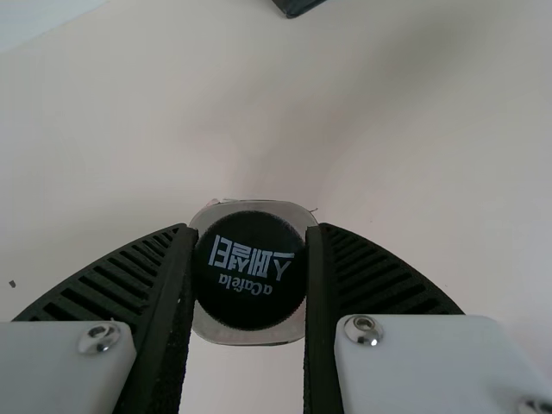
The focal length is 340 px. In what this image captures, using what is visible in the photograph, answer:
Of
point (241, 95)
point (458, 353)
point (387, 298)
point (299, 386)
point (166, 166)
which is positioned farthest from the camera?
point (241, 95)

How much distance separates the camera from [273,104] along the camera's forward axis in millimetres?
335

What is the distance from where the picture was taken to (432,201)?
312mm

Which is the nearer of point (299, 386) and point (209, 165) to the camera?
point (299, 386)

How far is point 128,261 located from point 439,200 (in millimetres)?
290

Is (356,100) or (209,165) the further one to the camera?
(356,100)

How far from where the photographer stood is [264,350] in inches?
10.77

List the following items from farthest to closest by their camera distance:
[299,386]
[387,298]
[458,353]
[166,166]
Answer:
[166,166] → [299,386] → [387,298] → [458,353]

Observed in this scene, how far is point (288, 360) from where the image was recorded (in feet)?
0.89

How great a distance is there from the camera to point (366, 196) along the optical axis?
0.31 meters

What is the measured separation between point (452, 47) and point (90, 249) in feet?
1.36

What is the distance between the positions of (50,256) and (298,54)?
305mm

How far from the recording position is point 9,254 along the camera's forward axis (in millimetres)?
290

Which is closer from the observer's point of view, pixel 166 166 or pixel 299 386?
pixel 299 386

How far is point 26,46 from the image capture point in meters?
0.35

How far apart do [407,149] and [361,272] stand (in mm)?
263

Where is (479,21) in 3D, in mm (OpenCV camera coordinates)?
(227, -200, 370)

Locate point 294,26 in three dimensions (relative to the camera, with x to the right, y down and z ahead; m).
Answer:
(0.020, -0.190, 0.362)

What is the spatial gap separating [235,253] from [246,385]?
0.666ft

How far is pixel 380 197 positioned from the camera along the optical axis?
0.31 m

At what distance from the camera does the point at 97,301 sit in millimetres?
81

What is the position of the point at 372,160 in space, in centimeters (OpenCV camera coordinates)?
(9.2, -3.9, 32.1)

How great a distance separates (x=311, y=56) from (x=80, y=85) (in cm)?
23.7
